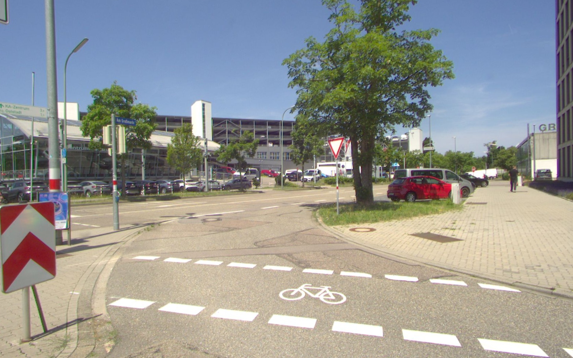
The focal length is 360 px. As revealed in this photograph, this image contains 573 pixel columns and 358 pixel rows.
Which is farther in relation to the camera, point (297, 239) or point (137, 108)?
point (137, 108)

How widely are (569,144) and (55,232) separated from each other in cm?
4613

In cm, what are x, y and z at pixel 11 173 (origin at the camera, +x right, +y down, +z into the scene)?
(-3237, -62, 3994)

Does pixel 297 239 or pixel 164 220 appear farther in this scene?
pixel 164 220

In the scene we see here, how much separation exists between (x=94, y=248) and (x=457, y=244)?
8.33 metres

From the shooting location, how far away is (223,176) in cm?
5195

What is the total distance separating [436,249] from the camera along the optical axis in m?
7.98

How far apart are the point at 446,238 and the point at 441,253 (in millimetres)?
1709

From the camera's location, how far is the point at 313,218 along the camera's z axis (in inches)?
569

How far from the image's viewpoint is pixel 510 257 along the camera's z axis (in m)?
7.16

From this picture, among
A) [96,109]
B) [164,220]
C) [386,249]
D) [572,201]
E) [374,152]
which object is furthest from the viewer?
[96,109]

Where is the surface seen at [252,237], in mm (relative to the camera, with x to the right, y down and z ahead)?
(-947, 1519, 9596)

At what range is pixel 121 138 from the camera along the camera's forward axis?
434 inches

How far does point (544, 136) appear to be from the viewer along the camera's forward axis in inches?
2360

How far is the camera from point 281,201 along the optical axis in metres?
24.3

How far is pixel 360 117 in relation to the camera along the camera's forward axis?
1343 cm

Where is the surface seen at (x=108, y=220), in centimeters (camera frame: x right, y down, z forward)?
(-705, 156, 1368)

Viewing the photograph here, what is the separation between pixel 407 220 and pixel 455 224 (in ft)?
5.12

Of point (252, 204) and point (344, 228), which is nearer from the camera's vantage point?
point (344, 228)

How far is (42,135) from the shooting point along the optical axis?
39.1 m

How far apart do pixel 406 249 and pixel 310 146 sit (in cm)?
3756

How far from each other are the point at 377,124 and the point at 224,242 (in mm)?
7746

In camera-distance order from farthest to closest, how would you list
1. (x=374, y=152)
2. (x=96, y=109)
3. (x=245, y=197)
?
(x=245, y=197) → (x=96, y=109) → (x=374, y=152)
